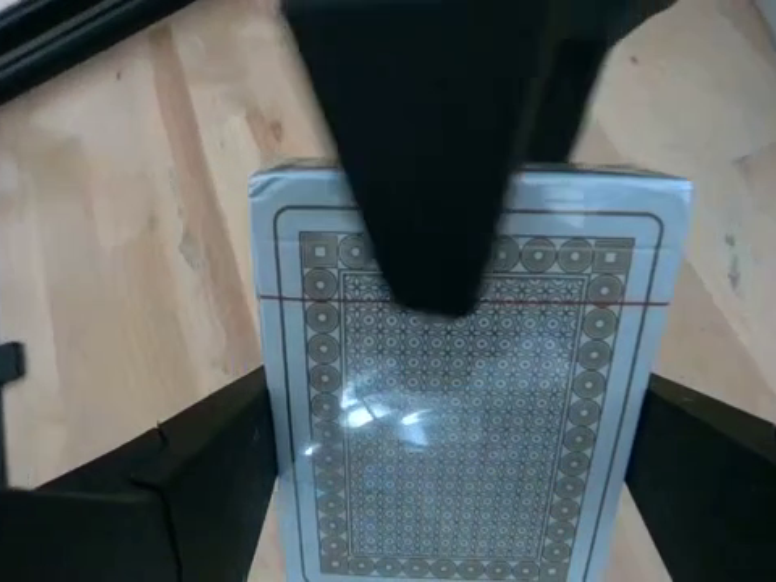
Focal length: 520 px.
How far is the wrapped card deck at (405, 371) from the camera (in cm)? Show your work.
Real size ≈ 6.3 cm
Opposite edges: (265, 371), (650, 371)
Size in the image = 650 − 265 = 385 px
Distance from the camera = focal length × real size ÷ size in the image = 520 × 6.3 ÷ 385 = 8.5 cm
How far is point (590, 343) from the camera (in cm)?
8.2
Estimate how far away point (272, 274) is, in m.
0.081
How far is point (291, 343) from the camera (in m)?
0.085
